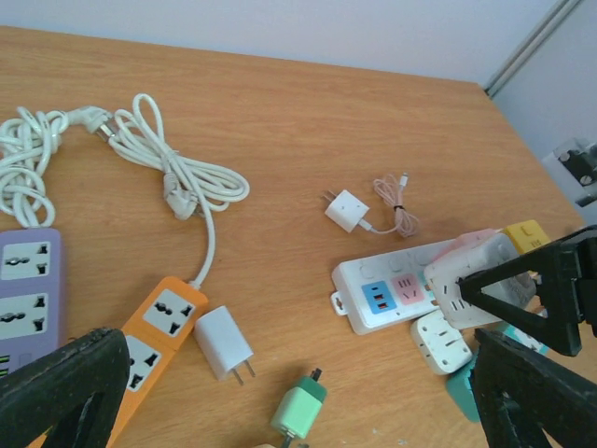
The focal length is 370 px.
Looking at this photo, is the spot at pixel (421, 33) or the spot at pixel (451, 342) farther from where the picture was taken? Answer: The spot at pixel (421, 33)
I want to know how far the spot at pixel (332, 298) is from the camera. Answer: 411 millimetres
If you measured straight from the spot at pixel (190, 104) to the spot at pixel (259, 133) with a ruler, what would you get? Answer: 106 millimetres
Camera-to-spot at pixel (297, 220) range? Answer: 462 millimetres
